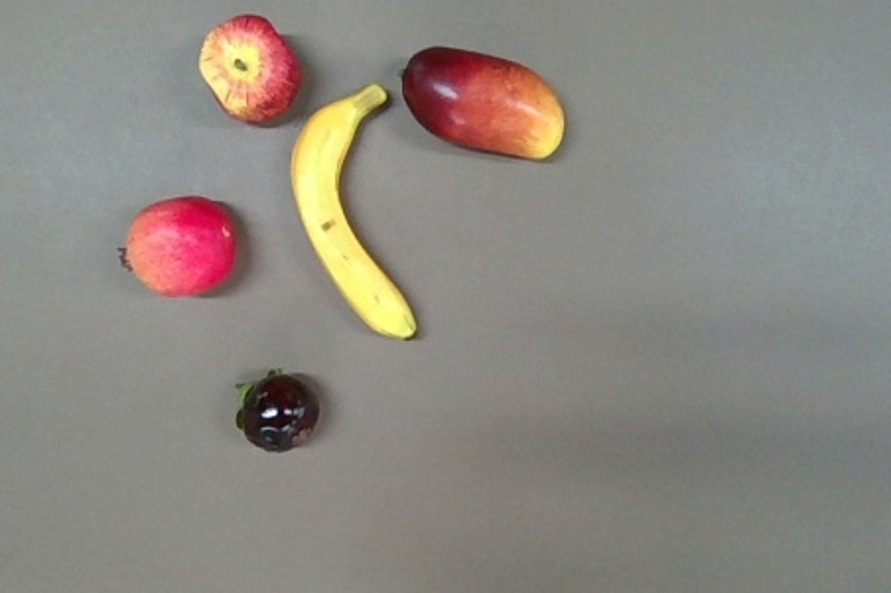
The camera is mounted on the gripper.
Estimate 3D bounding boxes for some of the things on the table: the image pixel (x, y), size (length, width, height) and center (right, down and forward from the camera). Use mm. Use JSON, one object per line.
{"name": "yellow banana", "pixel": [322, 146], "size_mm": [186, 74, 42], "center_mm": [-69, -58, 583]}

